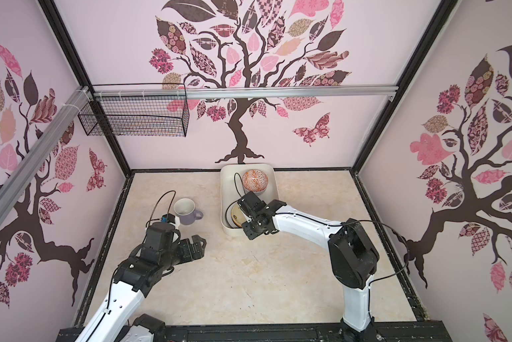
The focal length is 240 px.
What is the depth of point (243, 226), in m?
0.846
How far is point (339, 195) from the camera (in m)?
1.141
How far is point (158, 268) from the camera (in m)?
0.546
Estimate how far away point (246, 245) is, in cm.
97.0
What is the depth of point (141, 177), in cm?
121.1
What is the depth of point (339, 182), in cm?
118.8
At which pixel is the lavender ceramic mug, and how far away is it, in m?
(185, 209), 1.051 m
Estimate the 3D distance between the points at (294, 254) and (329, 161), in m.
0.603
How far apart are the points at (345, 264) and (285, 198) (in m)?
0.642
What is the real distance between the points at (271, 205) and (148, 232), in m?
0.340
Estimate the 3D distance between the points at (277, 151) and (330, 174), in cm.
29.5
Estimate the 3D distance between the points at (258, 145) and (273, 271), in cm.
59.9
